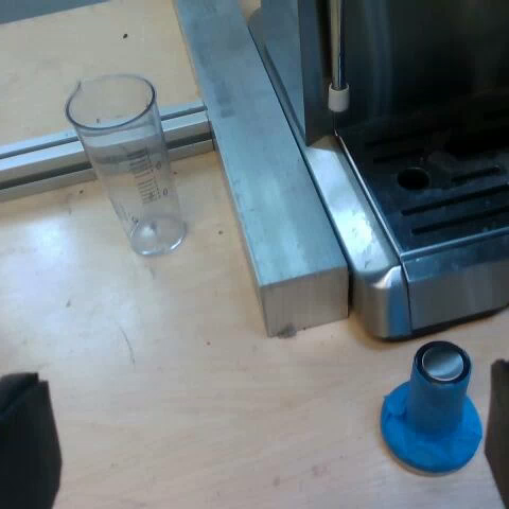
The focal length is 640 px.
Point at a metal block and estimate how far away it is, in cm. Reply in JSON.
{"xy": [267, 202], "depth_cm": 39.6}
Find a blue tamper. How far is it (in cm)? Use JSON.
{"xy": [434, 408], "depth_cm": 30.0}
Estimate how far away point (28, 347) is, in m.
0.41
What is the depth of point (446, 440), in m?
0.32
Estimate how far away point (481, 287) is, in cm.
35.5
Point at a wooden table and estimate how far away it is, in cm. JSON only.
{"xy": [172, 361], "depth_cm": 39.1}
